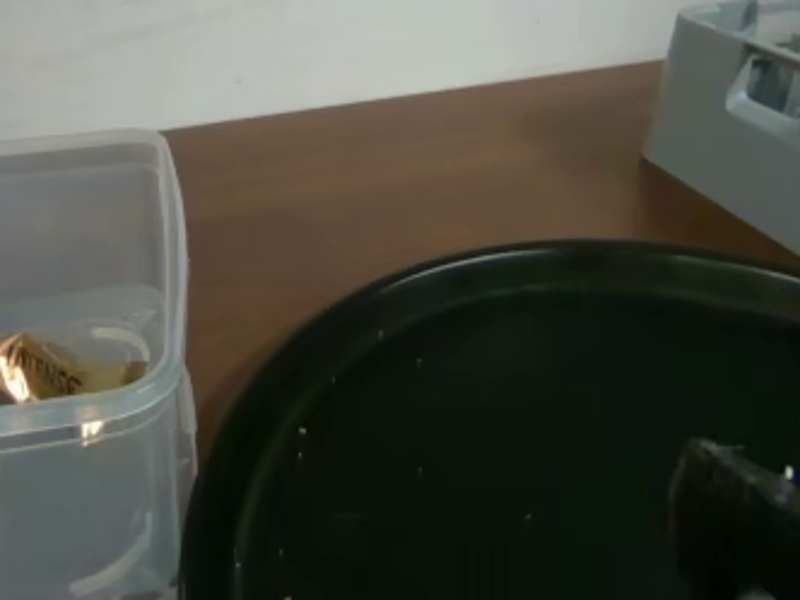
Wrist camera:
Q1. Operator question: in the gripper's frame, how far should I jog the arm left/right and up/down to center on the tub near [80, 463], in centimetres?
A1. 5.9 centimetres left, then 8.8 centimetres down

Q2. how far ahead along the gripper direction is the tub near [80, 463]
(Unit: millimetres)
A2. roughly 94 millimetres

